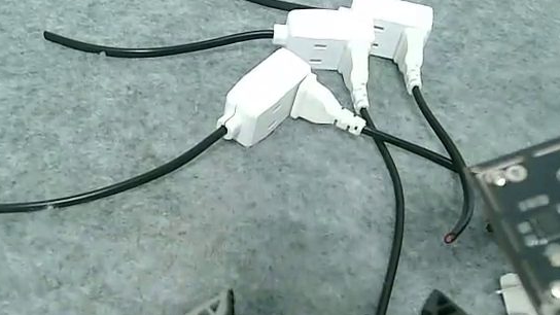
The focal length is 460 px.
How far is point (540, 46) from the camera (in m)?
0.334
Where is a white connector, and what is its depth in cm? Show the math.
Pixel: (259, 101)
Endpoints: (225, 137), (303, 59)
Span in the image = sqrt((303 - 225)^2 + (137 - 59)^2) = 110 px
Real span: about 5.7 cm
Distance = focal length * real span / span in the image = 460 * 5.7 / 110 = 23.8 cm
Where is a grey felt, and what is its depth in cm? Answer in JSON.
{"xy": [282, 221], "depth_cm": 21.6}
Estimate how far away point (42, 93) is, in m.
0.238
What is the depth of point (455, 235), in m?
0.222
